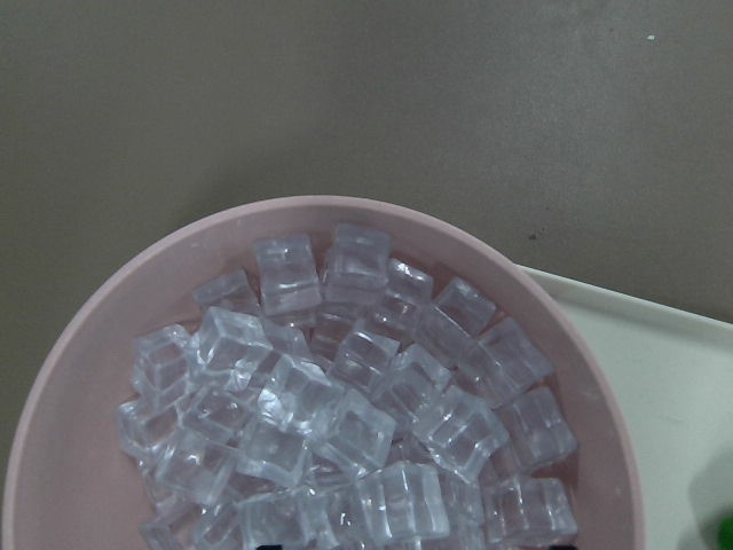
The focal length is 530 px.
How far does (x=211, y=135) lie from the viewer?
289mm

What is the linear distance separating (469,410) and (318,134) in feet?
0.546

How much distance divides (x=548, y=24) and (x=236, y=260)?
20.9 cm

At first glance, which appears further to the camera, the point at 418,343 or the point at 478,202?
the point at 478,202

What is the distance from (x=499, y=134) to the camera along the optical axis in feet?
0.907

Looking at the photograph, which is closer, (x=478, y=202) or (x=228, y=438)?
(x=228, y=438)

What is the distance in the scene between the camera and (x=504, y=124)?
0.909 feet

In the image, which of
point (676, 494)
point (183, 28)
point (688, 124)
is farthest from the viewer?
point (183, 28)

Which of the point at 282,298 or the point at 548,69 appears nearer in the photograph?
the point at 282,298

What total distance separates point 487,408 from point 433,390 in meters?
0.021

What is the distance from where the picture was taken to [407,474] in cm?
19.6

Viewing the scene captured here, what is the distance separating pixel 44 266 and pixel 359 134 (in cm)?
18.6

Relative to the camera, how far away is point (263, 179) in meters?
0.284

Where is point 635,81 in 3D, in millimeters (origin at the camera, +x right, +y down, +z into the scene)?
(138, -99, 274)

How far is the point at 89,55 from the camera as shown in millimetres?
301

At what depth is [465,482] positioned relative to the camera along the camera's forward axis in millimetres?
193

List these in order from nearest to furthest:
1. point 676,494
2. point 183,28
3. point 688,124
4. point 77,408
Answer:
point 77,408, point 676,494, point 688,124, point 183,28

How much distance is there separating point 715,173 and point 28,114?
371mm

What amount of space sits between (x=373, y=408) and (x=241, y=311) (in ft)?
0.212

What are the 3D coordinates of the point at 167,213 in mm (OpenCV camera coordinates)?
(-108, -32, 286)

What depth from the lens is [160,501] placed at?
0.213 metres

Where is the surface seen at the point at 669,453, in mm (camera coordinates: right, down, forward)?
(142, 85, 248)

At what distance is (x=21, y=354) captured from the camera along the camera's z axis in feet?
0.930
